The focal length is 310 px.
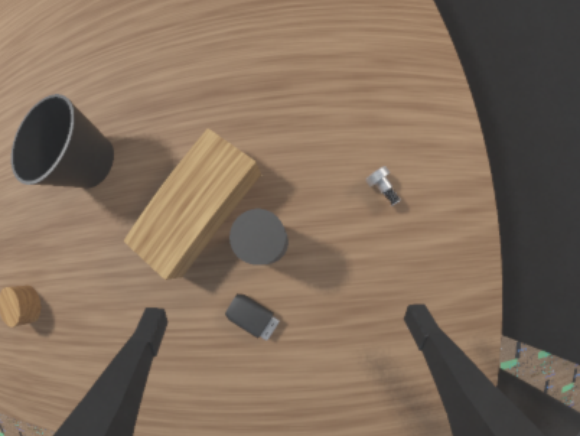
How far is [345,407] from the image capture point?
9.71 inches

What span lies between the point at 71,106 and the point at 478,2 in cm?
82.0

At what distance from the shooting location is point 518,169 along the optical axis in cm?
52.5

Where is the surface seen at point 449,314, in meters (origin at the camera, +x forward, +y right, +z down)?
(0.257, 0.154, 0.086)

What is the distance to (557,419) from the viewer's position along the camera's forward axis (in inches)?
10.25

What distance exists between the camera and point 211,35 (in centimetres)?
30.4

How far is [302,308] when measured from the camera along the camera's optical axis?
26.1 cm

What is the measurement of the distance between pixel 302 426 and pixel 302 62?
363mm

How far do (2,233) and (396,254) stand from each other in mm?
480

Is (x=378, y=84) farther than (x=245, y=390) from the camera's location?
Yes

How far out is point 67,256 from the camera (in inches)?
10.80

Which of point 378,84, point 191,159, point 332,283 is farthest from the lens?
point 378,84

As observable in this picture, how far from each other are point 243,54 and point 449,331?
1.147 ft

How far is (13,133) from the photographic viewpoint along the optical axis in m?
0.302

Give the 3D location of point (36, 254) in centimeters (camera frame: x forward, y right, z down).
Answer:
(27.6, -30.0, 3.2)

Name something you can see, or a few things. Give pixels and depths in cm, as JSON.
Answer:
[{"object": "plug", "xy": [251, 316], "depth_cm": 25.0}, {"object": "cup", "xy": [48, 140], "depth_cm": 24.4}, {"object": "block", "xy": [192, 205], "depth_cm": 23.7}, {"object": "bolt", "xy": [383, 184], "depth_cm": 25.8}, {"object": "cylinder", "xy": [258, 237], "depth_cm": 20.8}]

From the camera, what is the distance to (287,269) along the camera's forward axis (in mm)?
266
